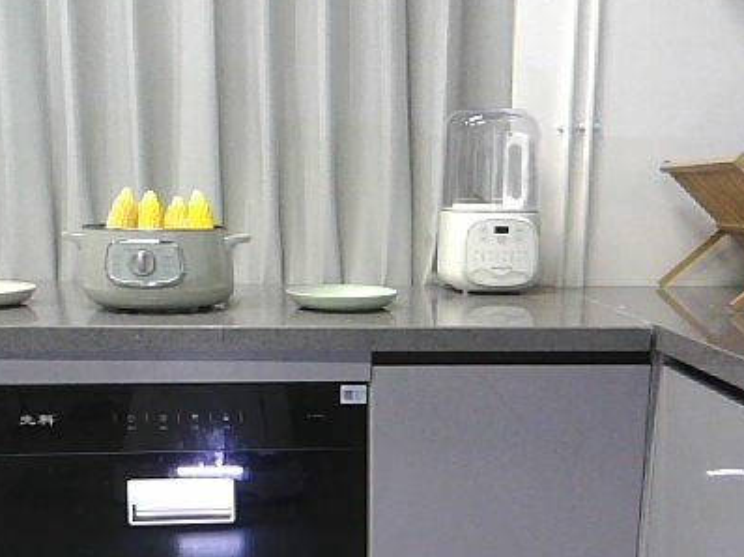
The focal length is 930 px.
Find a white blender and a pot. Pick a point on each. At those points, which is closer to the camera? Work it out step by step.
White blender: at (488, 204), depth ≈ 190.0 cm
Pot: at (141, 270), depth ≈ 147.4 cm
Compare the depths: 147.4 < 190.0
Closer: pot
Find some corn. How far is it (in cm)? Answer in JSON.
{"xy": [124, 214], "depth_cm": 161.0}
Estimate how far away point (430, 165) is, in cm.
202.2
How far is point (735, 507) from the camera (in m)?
1.245
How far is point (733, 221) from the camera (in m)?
1.974
